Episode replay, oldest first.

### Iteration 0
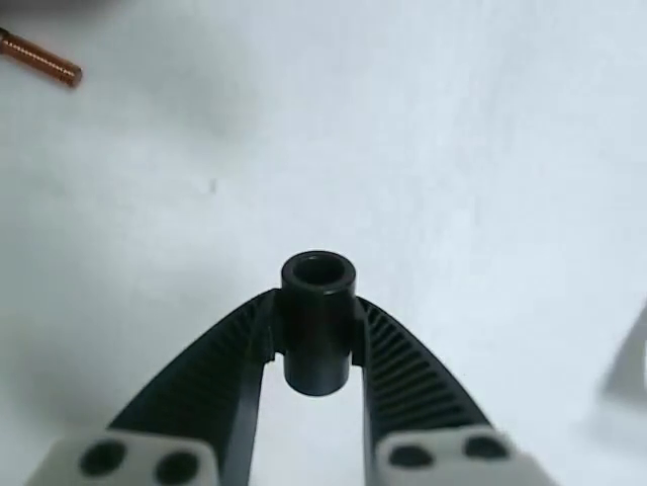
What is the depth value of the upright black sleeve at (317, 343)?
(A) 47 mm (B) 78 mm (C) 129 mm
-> C
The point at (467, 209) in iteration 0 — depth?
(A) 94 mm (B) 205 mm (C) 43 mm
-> B

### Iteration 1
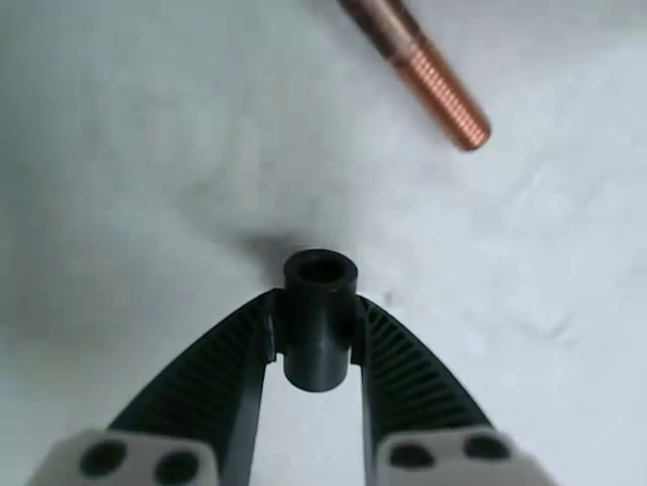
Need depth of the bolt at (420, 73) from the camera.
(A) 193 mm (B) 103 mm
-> B
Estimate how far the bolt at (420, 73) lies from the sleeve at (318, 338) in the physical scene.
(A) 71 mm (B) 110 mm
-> A
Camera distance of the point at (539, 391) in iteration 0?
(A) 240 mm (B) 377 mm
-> A
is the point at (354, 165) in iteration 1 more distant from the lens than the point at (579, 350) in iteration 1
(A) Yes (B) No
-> B
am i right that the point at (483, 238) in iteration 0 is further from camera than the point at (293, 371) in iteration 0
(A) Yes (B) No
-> A
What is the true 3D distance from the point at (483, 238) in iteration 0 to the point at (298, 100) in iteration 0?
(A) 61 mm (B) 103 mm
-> B
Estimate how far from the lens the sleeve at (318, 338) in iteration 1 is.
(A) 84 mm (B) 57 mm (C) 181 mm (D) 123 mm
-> D
